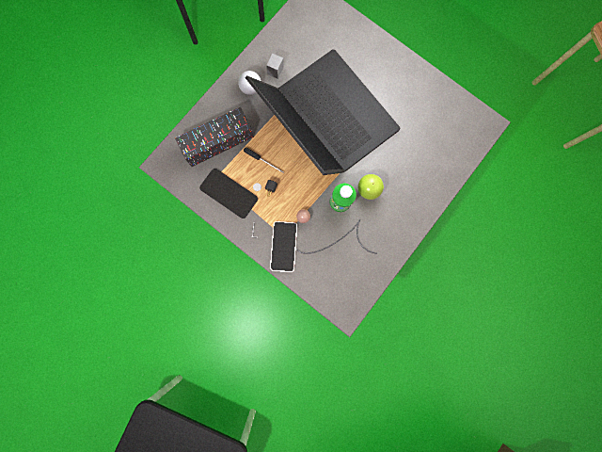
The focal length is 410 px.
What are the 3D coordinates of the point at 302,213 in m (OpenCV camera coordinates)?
(0.004, -0.035, 1.135)

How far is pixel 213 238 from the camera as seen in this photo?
2021mm

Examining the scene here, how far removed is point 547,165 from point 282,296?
1.533m

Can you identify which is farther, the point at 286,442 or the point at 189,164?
the point at 286,442

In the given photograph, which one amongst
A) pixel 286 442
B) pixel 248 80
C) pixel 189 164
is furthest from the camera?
pixel 286 442

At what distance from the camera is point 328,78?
1226mm

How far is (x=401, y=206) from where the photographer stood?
1.185 m

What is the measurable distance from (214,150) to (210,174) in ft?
0.239

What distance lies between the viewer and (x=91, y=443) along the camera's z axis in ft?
6.127

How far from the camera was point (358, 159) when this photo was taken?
3.907 ft

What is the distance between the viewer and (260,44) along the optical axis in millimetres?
1250

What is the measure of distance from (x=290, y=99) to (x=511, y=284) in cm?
150.6

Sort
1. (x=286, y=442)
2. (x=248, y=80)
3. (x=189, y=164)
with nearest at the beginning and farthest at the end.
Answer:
1. (x=248, y=80)
2. (x=189, y=164)
3. (x=286, y=442)

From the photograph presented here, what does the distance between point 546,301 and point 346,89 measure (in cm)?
155.4

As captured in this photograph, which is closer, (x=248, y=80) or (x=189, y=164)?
(x=248, y=80)

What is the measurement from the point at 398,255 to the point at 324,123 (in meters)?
0.442

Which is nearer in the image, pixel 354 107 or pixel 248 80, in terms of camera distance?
pixel 248 80

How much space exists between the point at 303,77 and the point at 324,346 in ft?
4.144

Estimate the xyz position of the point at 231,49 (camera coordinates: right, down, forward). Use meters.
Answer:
(-0.370, -0.943, 2.173)

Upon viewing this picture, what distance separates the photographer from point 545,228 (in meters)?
2.070

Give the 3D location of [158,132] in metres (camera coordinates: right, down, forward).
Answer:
(-0.734, -0.482, 2.095)

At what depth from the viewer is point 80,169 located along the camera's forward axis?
2056mm

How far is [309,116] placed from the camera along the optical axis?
120.6 centimetres
